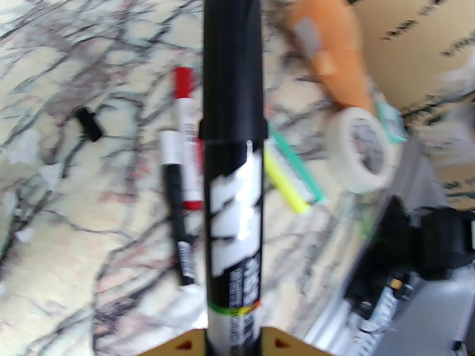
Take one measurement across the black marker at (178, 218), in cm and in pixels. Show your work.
Actual span ≈ 13.6 cm
Endpoints: (169, 130), (185, 285)
Apparent span = √((185 − 169)² + (285 − 130)²) = 156 px
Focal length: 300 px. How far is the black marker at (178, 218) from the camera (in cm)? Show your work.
Depth = focal length × actual span / apparent span = 300 × 13.6 / 156 = 26.2 cm
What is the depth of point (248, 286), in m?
0.07
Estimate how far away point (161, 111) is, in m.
0.28
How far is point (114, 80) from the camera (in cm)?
25.8
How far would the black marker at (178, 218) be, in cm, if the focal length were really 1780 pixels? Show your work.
Depth = focal length × actual span / apparent span = 1780 × 13.6 / 156 = 155.2 cm
